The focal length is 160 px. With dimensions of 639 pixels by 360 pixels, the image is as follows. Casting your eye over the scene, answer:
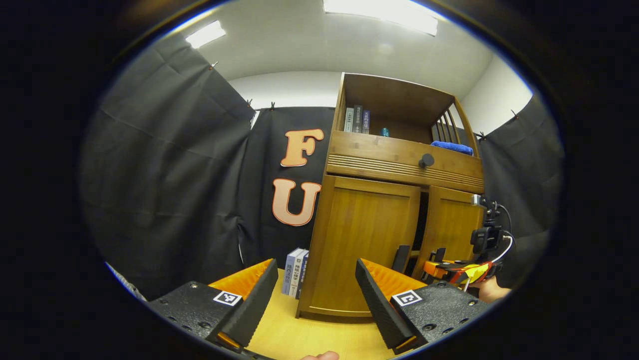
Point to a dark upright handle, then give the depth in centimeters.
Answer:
(401, 257), 34.1 centimeters

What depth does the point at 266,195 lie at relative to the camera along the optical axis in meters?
1.03

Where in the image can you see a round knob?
[426,161]

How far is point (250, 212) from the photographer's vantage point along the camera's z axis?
0.99 m

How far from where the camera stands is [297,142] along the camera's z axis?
3.437 feet

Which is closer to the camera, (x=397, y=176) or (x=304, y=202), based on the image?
(x=397, y=176)

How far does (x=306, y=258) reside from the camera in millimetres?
578

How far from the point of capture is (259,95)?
1.94m

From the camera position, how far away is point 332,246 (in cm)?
38.8

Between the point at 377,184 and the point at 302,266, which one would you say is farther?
the point at 302,266

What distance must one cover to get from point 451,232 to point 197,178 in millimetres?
1101

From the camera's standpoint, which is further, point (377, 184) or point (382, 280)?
point (377, 184)

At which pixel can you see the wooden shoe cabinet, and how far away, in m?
(350, 164), 0.432 m

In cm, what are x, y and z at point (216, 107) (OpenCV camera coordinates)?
(-63.0, -52.9, 73.9)

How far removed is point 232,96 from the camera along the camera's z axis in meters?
0.84

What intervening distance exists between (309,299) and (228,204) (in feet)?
2.58

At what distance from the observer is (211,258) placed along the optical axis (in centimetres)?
70.7

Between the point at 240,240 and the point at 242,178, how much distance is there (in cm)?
47.8

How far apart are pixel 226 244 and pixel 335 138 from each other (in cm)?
93.9

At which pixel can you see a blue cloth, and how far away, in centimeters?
(451, 146), 40.5 centimeters

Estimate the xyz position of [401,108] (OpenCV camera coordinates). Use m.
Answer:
(0.462, -0.468, 0.713)
